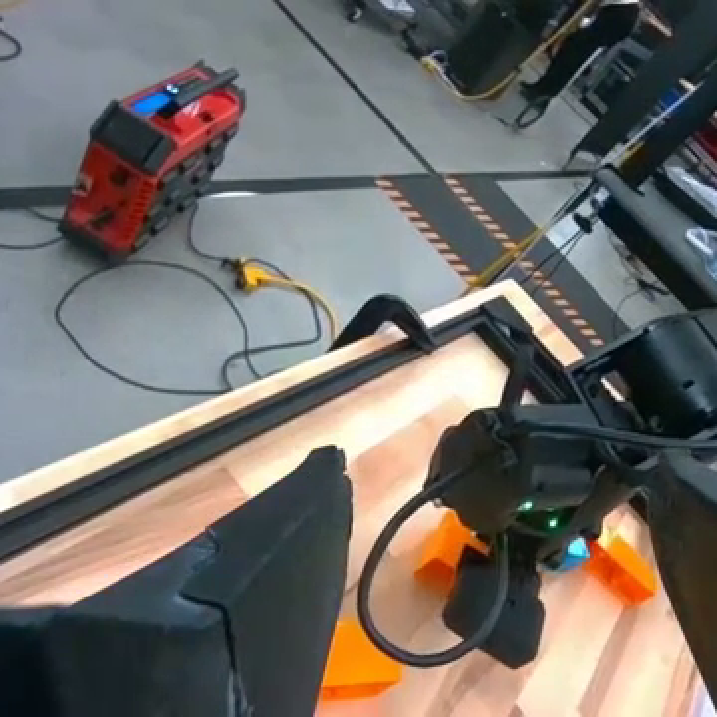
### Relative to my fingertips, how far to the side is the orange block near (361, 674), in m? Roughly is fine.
Just about 0.06 metres left.

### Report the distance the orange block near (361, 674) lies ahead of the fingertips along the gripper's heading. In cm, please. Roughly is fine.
20 centimetres more.

